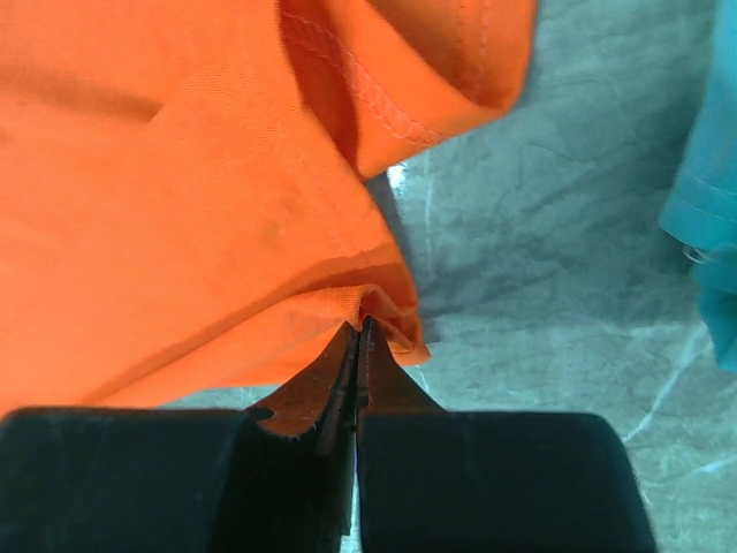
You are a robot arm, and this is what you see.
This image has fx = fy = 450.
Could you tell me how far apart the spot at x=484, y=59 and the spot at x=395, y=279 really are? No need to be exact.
3 in

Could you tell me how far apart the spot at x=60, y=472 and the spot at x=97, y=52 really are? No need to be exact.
6 in

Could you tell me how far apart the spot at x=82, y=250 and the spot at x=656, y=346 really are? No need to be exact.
9 in

